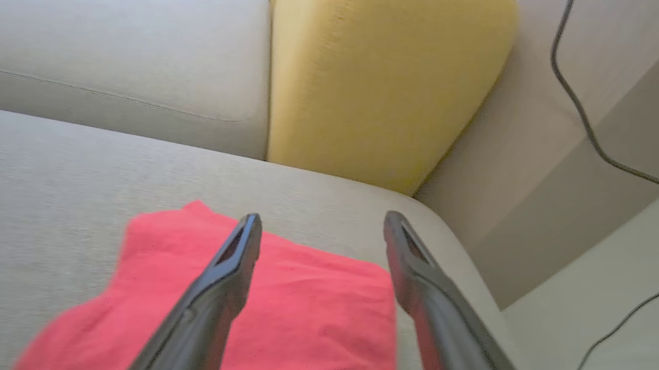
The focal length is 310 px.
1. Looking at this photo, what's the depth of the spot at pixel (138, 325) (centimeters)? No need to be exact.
21cm
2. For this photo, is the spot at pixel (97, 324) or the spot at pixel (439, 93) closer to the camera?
the spot at pixel (97, 324)
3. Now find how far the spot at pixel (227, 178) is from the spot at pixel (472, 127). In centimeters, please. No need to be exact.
42cm
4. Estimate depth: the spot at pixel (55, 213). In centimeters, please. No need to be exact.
26cm
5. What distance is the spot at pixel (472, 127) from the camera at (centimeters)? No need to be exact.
56cm
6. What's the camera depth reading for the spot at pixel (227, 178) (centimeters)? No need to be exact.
38cm
